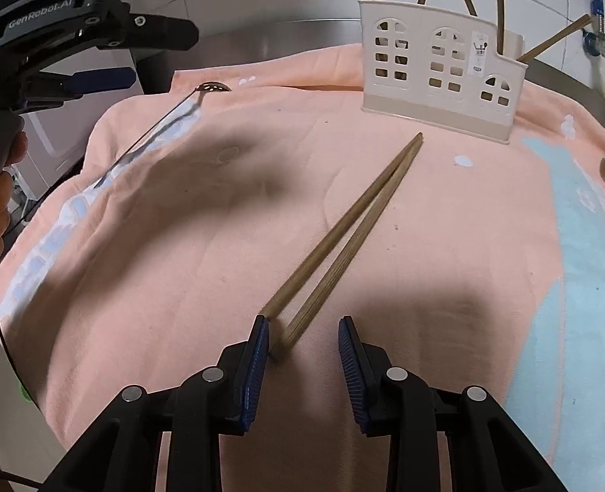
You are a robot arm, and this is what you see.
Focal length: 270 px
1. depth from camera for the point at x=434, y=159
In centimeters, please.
22.0 centimeters.
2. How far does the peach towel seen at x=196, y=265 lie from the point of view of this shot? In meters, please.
0.161 meters or so.
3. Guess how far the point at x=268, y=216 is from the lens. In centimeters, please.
It's about 18.4 centimeters away.
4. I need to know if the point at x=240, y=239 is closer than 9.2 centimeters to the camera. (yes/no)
No
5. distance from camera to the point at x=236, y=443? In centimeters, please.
Its depth is about 9.3 centimeters.
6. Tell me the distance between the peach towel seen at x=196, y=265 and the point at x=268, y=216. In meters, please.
Close to 0.059 meters.
